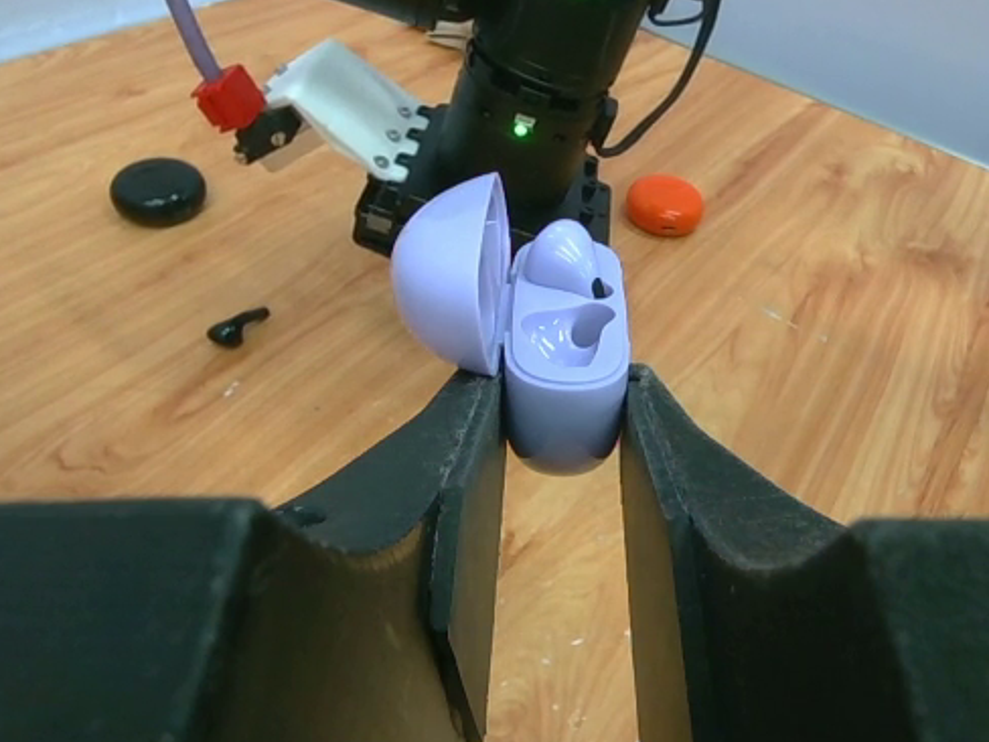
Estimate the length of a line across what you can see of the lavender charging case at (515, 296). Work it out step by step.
Real size ≈ 4.6 cm
Edges: (432, 201), (619, 414)
Apparent size = sqrt((619 - 432)^2 + (414 - 201)^2) = 283 px
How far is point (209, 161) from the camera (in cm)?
49.1
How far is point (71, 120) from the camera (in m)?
0.504
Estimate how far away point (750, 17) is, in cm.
77.9
